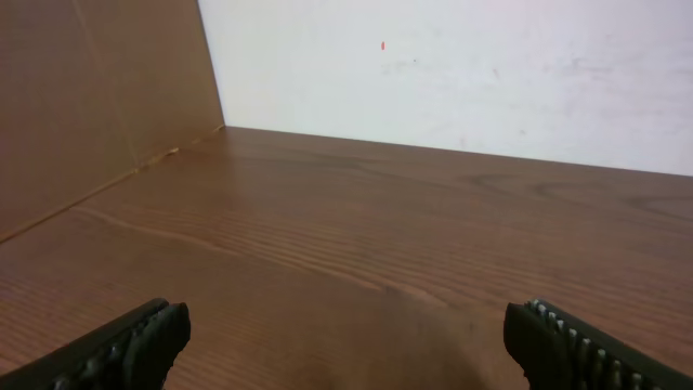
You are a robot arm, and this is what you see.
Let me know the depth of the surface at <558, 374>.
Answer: Looks like 8.1 cm.
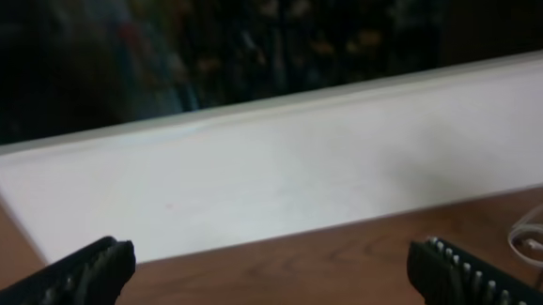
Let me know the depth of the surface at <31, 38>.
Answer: Looks like 59.2 cm.
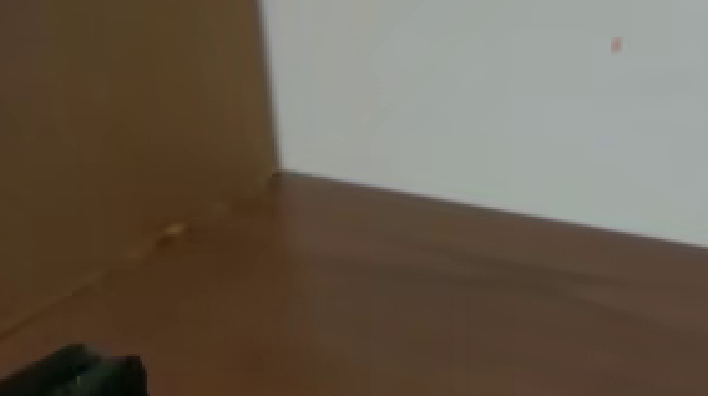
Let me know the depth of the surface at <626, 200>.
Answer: Looks like 67.1 cm.
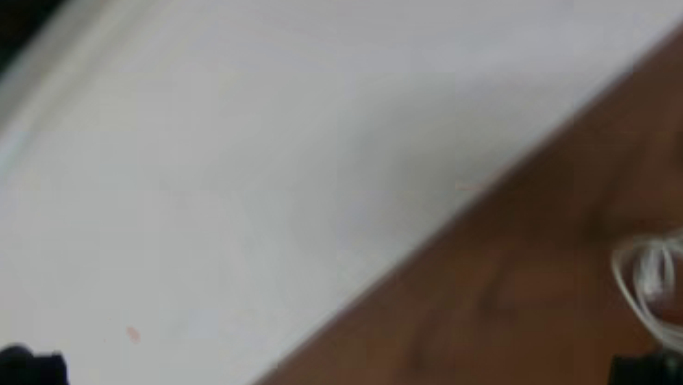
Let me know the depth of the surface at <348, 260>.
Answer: Looks like 58.9 cm.
